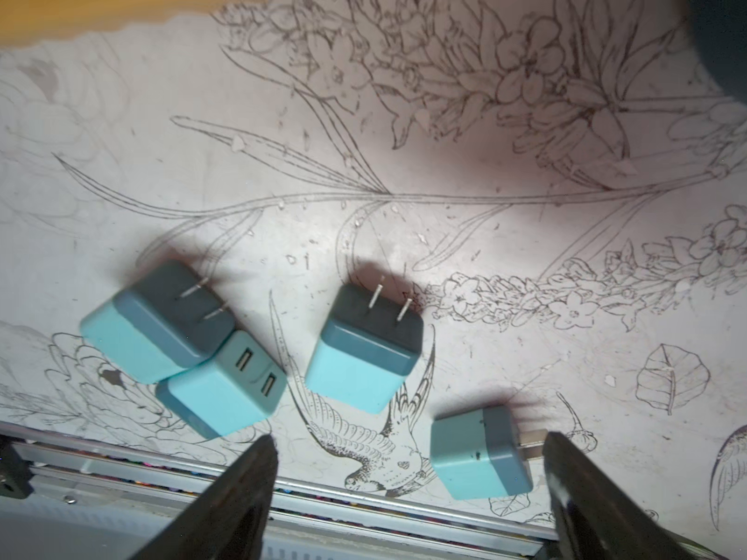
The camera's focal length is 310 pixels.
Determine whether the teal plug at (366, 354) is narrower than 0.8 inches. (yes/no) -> No
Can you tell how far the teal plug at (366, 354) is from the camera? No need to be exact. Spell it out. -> Five inches
